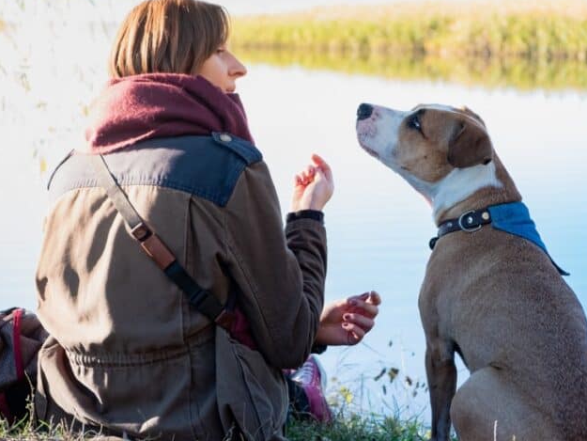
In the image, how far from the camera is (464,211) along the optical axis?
13.5 ft

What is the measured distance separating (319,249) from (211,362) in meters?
0.56

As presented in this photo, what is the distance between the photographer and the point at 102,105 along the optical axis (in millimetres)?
3797

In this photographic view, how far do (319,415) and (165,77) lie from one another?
150 cm

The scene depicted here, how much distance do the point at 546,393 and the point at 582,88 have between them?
18.6m

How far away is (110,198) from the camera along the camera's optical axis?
3655 millimetres

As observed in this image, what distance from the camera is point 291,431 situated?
4300 millimetres

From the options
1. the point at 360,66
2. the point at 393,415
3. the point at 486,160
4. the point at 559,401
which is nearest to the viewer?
the point at 559,401

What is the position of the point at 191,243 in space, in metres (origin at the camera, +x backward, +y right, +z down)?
(-3.61, -0.31, 0.07)

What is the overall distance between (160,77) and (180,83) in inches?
2.7

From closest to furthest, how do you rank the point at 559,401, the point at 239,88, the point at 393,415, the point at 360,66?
1. the point at 559,401
2. the point at 393,415
3. the point at 239,88
4. the point at 360,66

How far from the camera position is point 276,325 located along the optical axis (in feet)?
12.2

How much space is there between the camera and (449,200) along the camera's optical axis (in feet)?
13.8

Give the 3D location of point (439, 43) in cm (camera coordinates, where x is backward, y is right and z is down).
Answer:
(-2762, 339, -411)

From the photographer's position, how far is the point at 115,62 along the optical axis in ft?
13.0

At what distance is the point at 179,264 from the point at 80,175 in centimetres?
46

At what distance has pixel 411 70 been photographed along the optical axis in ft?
78.6

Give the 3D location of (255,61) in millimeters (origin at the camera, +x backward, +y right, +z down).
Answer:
(-26633, -840, -3550)

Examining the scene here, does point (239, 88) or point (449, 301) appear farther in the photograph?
point (239, 88)

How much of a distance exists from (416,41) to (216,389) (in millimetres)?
25355

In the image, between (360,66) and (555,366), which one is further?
(360,66)

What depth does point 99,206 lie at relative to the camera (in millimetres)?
3687

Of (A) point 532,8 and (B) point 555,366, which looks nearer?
(B) point 555,366
